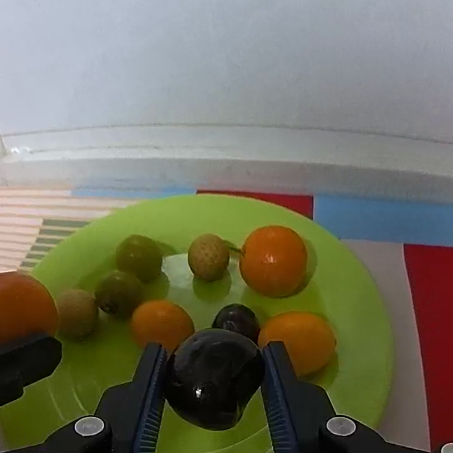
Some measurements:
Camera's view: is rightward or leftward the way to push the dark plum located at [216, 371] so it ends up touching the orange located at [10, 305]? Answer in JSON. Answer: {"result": "leftward"}
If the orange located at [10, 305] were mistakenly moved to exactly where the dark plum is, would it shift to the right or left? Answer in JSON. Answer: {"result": "right"}
